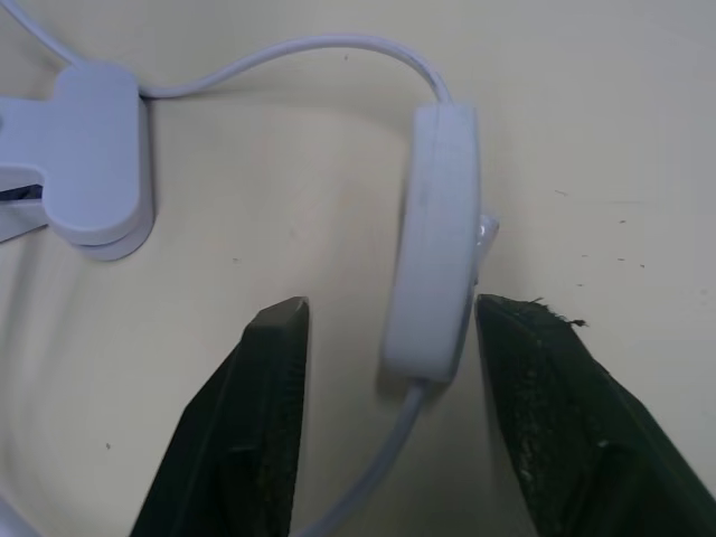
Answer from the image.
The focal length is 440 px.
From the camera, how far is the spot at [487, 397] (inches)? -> The depth is 3.7 inches.
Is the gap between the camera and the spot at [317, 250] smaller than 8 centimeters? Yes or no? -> no
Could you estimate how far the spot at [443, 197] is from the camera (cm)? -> I'd say 8.6 centimeters.
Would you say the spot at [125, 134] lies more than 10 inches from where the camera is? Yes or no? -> no
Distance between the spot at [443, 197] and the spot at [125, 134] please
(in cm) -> About 10.3 centimeters apart.
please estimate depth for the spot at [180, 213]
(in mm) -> The camera is 134 millimeters from the spot at [180, 213].
